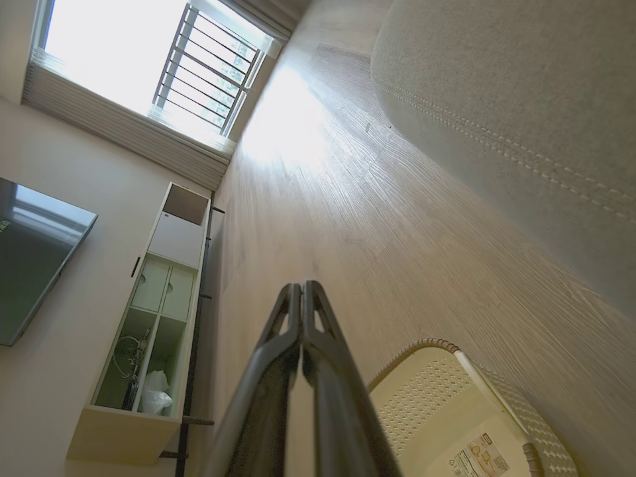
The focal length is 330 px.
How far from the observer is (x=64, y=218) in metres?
1.926

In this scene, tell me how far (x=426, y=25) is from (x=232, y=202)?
2.463 meters

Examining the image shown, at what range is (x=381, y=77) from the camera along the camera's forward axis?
405 millimetres

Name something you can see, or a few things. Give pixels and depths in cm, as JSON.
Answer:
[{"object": "pale cabinet", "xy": [154, 318], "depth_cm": 150.8}]

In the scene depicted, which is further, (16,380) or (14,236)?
(14,236)

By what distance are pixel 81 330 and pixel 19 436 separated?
1.693 feet

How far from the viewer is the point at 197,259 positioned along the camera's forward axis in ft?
6.478

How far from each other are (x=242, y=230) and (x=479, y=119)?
1.874 meters

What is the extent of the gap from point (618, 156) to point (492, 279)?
1.449 feet

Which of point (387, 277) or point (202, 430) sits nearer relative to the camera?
point (387, 277)

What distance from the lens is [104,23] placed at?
8.875 feet

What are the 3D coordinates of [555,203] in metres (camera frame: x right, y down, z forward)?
(0.136, -0.020, 0.193)

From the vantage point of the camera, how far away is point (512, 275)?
52.8 cm

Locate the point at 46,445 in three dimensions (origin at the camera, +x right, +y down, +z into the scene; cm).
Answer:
(-103.8, 79.4, 115.4)

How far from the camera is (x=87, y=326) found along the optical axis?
5.204 feet

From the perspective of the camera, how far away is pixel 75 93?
9.097 feet

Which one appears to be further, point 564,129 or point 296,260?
point 296,260

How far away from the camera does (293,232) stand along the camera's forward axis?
132.9cm
